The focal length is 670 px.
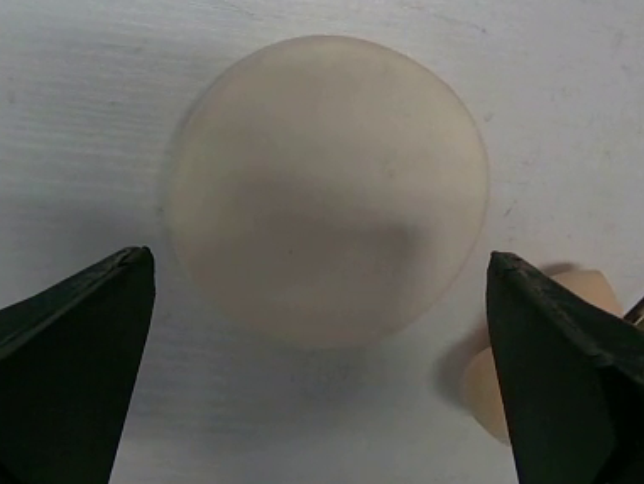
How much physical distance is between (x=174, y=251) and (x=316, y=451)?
3.32 inches

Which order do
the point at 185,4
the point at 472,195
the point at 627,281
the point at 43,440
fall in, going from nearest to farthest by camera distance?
the point at 43,440 → the point at 185,4 → the point at 472,195 → the point at 627,281

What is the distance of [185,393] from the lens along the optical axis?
21.1 centimetres

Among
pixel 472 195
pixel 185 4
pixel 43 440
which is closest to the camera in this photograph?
pixel 43 440

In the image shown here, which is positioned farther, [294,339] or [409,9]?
[294,339]

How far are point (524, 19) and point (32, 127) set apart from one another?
0.453 ft

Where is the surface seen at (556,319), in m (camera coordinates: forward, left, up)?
(0.102, -0.036, -0.012)

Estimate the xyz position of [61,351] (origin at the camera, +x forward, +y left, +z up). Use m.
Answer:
(0.105, 0.040, -0.017)

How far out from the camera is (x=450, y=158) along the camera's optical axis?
0.621 ft

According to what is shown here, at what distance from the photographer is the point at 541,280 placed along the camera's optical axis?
0.121 meters

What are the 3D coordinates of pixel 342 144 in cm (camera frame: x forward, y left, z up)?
(18.6, -0.6, 2.8)

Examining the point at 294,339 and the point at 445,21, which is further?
the point at 294,339

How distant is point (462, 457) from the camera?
0.234 metres

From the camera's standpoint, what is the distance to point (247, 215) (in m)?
0.186

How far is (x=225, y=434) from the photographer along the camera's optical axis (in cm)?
21.8

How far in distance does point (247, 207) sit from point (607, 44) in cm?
11.5

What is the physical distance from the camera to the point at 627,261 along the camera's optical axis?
0.706 ft

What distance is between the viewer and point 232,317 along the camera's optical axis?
0.192 meters

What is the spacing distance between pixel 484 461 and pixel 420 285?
0.080m

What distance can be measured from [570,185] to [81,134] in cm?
14.4

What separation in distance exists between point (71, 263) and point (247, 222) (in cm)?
5.2

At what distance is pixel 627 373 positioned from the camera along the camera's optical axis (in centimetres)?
8.0
